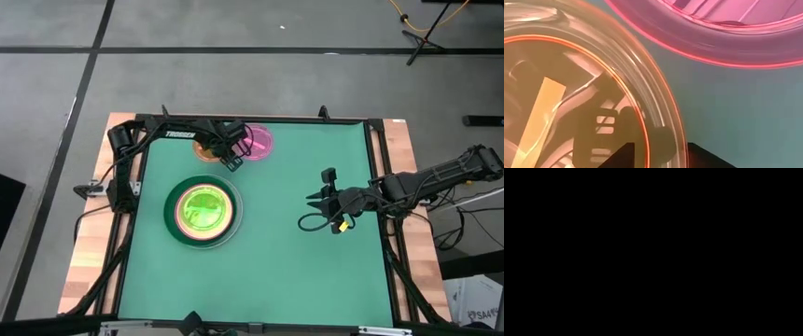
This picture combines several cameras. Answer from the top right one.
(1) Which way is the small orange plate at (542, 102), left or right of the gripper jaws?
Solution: left
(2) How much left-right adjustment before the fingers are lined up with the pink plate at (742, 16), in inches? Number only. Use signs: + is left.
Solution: -1.3
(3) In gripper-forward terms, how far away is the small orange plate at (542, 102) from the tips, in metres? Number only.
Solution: 0.013
